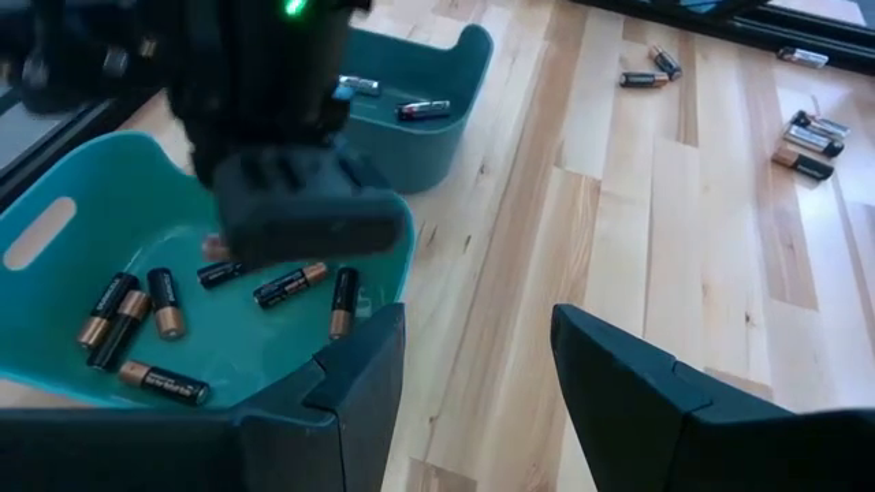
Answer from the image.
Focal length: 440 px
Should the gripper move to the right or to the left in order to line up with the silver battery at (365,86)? left
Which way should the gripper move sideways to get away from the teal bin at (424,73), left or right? right
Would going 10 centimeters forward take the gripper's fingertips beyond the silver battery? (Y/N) N
